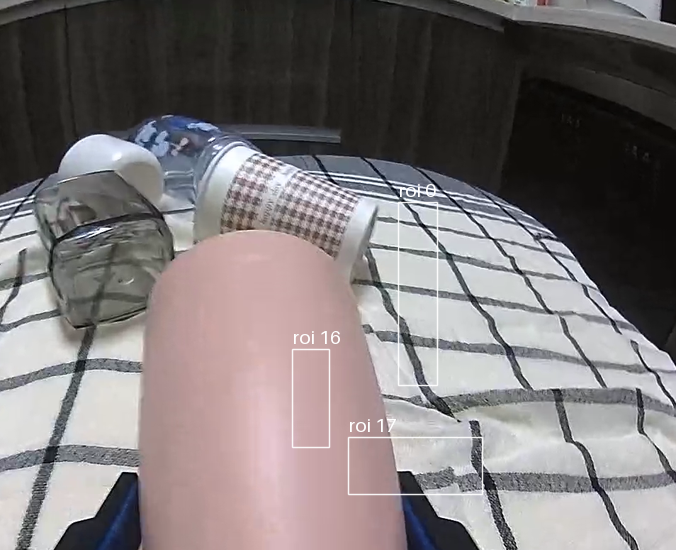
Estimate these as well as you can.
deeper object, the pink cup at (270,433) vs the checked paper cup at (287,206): the checked paper cup
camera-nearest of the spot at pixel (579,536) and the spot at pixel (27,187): the spot at pixel (579,536)
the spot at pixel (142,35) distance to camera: 763 mm
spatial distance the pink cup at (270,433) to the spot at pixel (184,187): 271 mm
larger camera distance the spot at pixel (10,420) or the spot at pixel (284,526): the spot at pixel (10,420)
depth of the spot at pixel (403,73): 911 mm
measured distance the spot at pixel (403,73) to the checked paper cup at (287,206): 818 mm
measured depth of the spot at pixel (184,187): 314 mm
